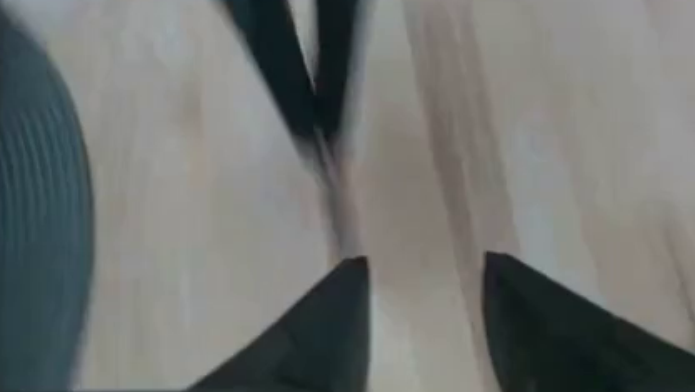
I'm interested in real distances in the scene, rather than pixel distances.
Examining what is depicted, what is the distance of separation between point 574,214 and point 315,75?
0.373 ft

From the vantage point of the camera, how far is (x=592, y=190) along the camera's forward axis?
191 millimetres

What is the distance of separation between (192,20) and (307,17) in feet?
0.185

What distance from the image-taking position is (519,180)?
198 mm

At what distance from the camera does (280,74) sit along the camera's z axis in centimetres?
12.8

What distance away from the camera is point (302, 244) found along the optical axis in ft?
0.694

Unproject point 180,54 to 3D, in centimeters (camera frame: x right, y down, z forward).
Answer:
(-7.6, -6.5, 24.8)

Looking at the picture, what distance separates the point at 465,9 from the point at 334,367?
0.191m

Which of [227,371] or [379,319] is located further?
[379,319]

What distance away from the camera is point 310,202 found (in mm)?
215

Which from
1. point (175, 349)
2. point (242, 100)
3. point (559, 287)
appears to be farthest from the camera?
point (242, 100)

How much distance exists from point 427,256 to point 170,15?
0.543 ft

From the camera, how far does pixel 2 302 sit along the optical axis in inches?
9.19

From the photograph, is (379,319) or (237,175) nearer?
(379,319)

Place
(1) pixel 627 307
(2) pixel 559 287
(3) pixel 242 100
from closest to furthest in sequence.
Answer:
(2) pixel 559 287
(1) pixel 627 307
(3) pixel 242 100

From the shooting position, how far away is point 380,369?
19.3 centimetres

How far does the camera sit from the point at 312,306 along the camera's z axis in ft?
0.269

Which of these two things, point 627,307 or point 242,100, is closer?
point 627,307

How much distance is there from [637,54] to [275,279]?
0.538 ft

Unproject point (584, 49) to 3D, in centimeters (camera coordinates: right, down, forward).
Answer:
(9.3, -5.8, 20.5)

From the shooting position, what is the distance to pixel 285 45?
125mm

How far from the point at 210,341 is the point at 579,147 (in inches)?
6.18

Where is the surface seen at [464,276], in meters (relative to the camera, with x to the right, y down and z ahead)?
(0.042, 0.029, 0.195)
